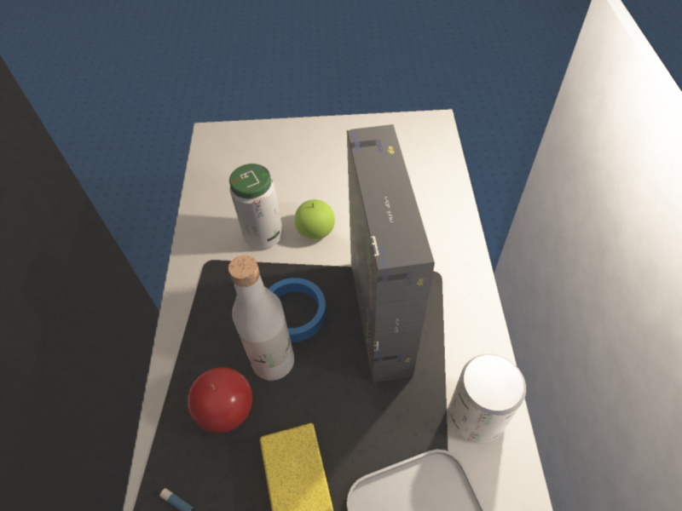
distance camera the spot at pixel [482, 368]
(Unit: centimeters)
About 61.4 centimetres from the camera.

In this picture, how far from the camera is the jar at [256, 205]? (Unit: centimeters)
77.3 centimetres.

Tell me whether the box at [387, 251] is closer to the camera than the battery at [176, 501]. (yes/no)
Yes

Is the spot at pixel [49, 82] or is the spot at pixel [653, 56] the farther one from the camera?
That would be the spot at pixel [49, 82].

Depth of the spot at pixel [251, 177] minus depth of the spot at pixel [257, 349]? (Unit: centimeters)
11.8 centimetres more distance.

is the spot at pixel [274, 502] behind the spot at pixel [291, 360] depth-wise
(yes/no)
No

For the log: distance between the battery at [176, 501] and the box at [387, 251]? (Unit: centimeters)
Approximately 40.0 centimetres.

